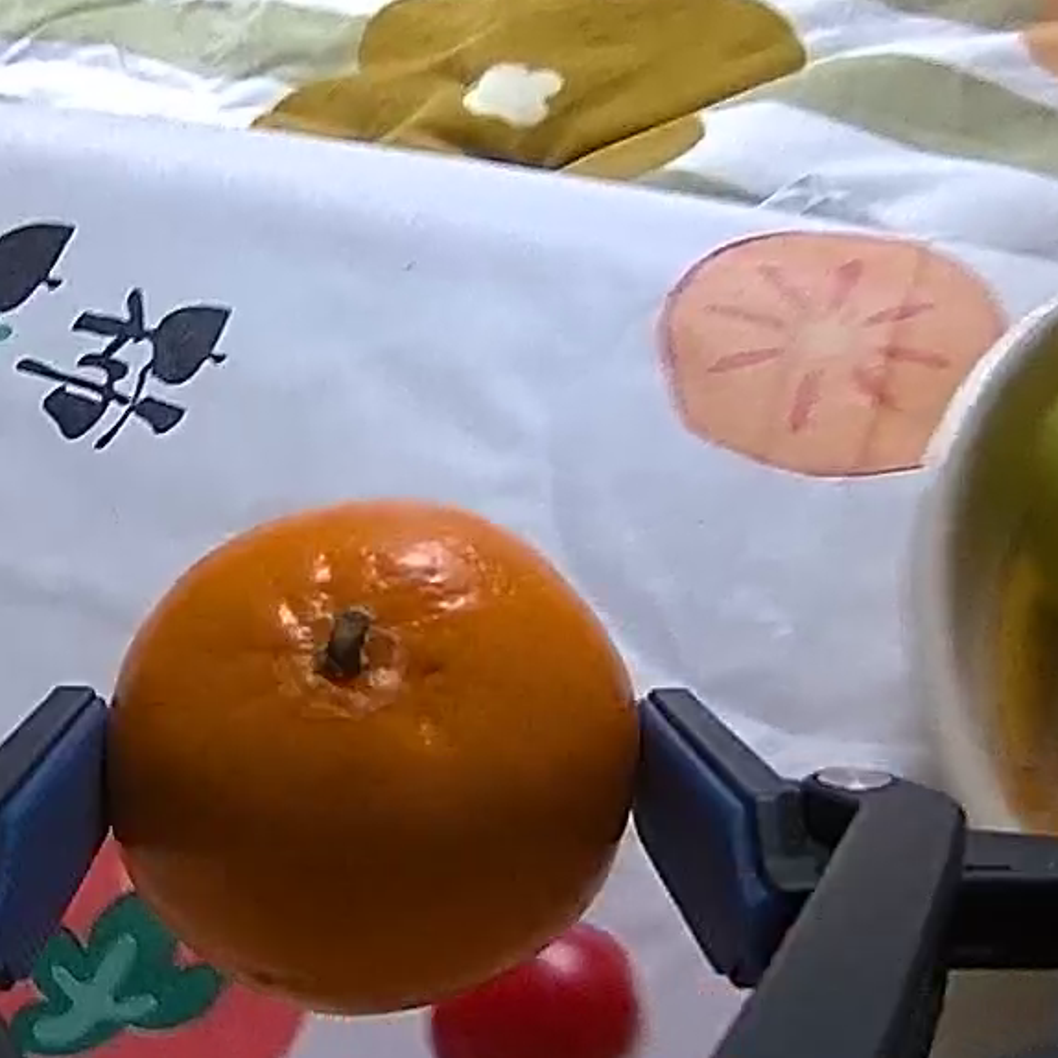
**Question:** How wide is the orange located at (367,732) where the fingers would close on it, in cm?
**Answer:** 4.9

